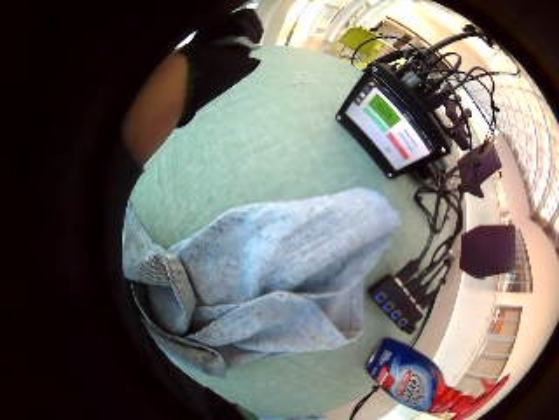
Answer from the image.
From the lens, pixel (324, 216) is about 0.121 m away.
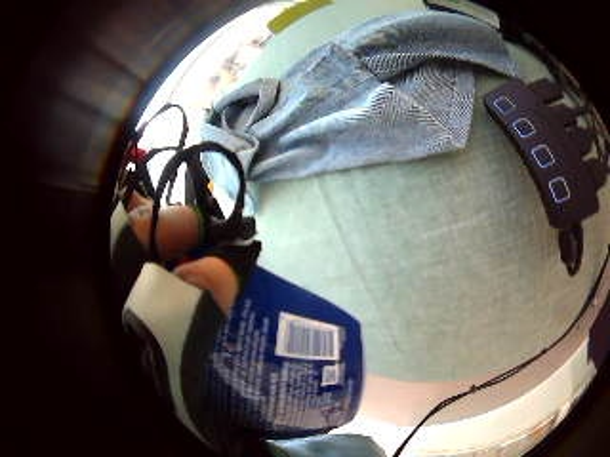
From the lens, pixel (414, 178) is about 0.096 m away.
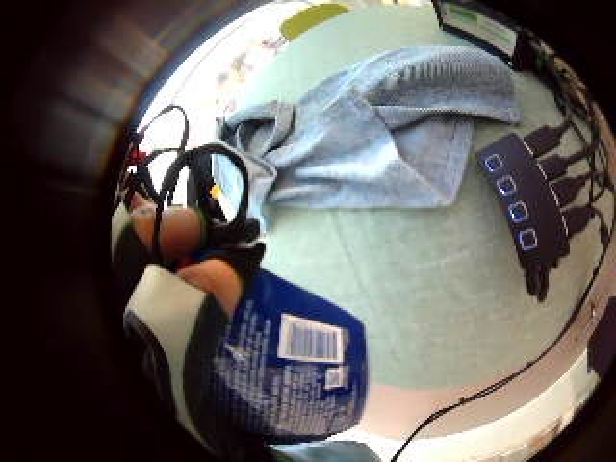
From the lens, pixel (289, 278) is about 0.206 m away.
